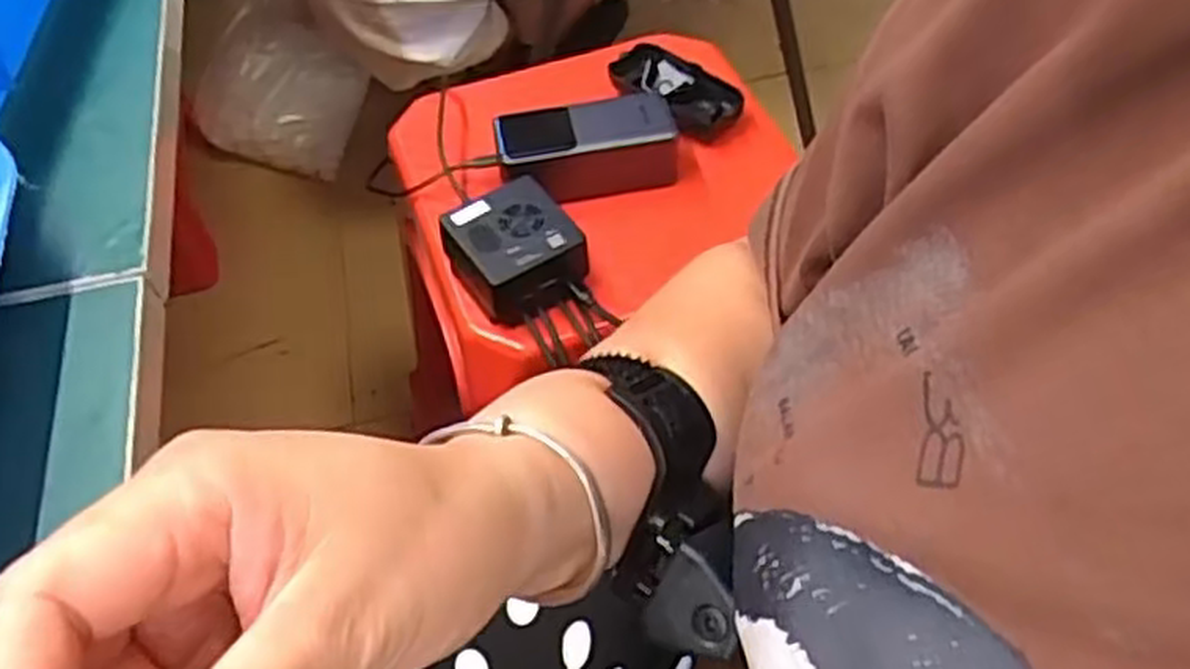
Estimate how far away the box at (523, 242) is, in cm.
65.8
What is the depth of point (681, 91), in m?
0.764
